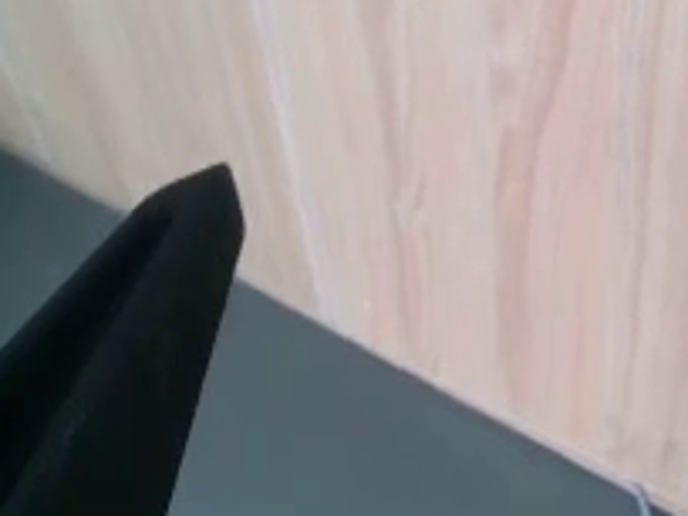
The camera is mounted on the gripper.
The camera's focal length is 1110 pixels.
> From the camera, how far is the spot at (15, 109)? In cm, please. Tell me briefly.
That's 127 cm.
> how far away is the spot at (598, 392) from the camera in this shot
In cm, please. Tell me briefly.
I'd say 94 cm.
> Check: the spot at (672, 345) nearer than 100 cm to camera? Return a boolean.
true
> Need depth of the spot at (423, 470) from the camera. In cm, please. Tell me briefly.
Somewhere near 111 cm.
> is the spot at (96, 28) closer than 70 cm to the camera
Return a boolean.
false
